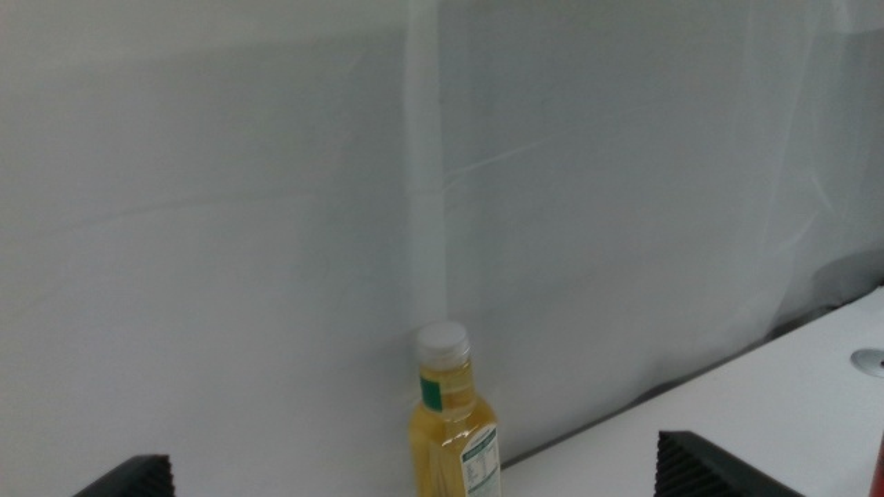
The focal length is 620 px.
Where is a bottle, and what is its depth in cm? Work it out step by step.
Pixel: (452, 428)
Endpoints: (413, 413), (489, 407)
Size in the image = √((489 − 413)² + (413 − 407)²) = 76 px
True size ≈ 5.8 cm
Distance from the camera = focal length × true size / size in the image = 620 × 5.8 / 76 = 47.3 cm
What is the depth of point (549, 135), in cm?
46.0
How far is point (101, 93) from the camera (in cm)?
31.1
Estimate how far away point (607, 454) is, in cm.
56.0
